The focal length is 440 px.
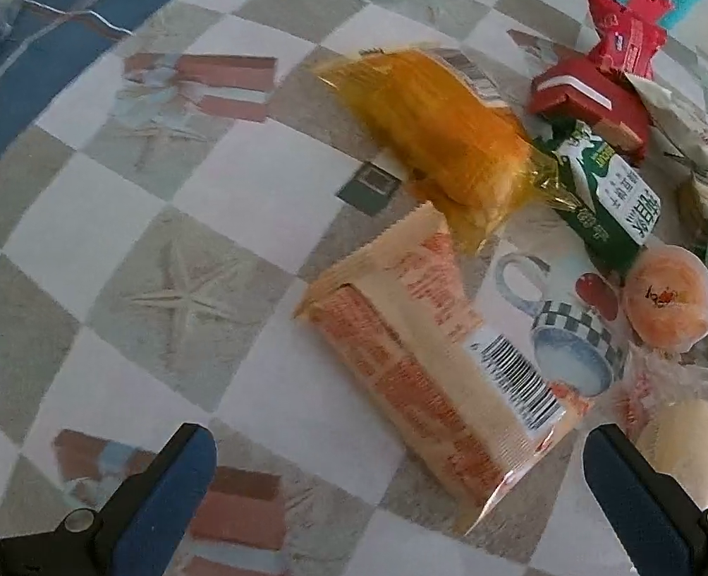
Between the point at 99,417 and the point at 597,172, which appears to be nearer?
the point at 99,417

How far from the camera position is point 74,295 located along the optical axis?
15.3cm

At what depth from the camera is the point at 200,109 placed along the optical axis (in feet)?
0.630

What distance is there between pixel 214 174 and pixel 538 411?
0.159 metres

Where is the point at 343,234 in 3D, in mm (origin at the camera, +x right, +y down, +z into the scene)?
(-5, -22, 176)

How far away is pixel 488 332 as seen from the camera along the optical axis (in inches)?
5.06

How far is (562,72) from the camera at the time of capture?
199 mm

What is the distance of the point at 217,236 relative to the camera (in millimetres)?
169

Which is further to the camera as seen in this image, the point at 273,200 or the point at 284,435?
the point at 273,200

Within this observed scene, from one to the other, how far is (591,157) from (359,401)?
0.154 m

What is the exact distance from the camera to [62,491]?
12.6cm

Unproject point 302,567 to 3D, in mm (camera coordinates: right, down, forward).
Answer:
(-20, 97, 128)

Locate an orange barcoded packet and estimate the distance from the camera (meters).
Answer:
(443,362), 0.126 meters

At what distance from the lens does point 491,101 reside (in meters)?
0.155

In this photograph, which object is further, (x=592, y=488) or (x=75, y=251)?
(x=75, y=251)

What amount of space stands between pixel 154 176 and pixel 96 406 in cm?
10.1

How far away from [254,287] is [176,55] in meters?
0.151

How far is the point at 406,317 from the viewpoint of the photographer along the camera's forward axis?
0.132 meters
